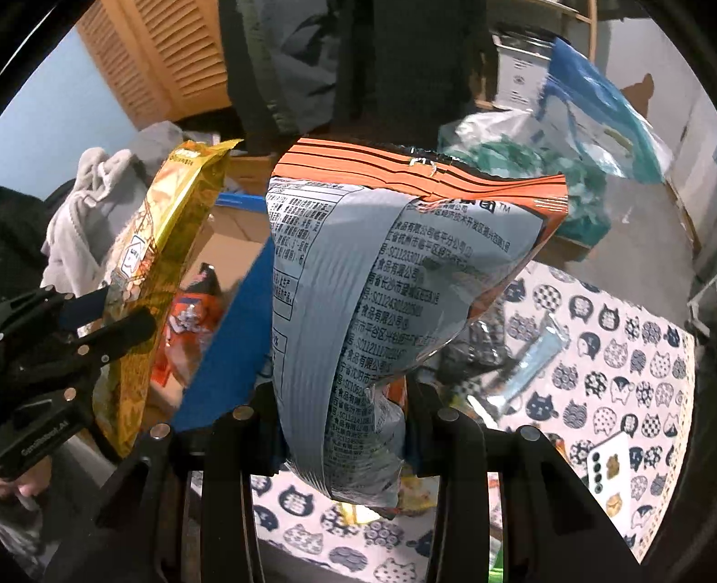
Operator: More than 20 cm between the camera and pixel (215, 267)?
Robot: yes
